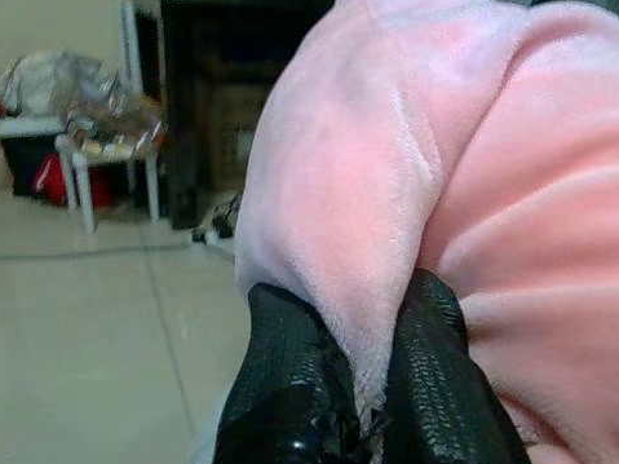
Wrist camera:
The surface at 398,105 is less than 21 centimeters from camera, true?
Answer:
yes
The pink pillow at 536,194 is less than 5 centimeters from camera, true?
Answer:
no
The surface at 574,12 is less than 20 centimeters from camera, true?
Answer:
yes
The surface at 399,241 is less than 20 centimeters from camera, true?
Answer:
yes
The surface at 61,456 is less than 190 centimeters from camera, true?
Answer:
yes
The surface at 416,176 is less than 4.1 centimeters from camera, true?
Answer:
no
